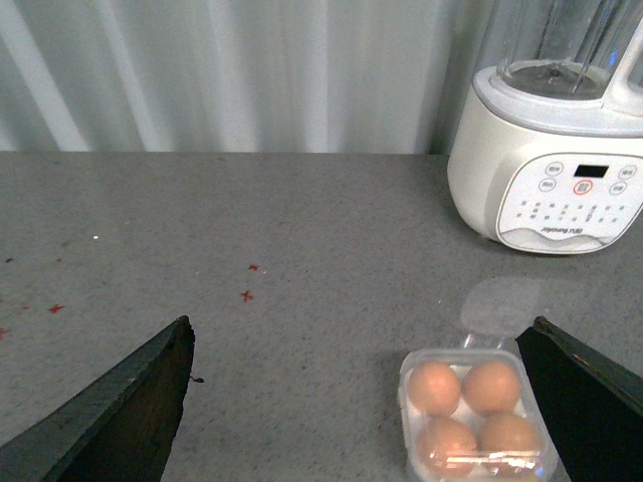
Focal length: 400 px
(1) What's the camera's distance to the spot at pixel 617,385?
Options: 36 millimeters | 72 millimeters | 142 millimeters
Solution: 72 millimeters
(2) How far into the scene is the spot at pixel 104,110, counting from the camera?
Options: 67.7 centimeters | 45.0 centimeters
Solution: 67.7 centimeters
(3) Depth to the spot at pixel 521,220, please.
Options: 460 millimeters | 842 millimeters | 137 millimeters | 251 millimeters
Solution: 460 millimeters
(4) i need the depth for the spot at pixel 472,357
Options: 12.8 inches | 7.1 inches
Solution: 12.8 inches
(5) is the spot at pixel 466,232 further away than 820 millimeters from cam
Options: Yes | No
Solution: No
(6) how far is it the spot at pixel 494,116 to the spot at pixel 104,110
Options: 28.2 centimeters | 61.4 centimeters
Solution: 61.4 centimeters
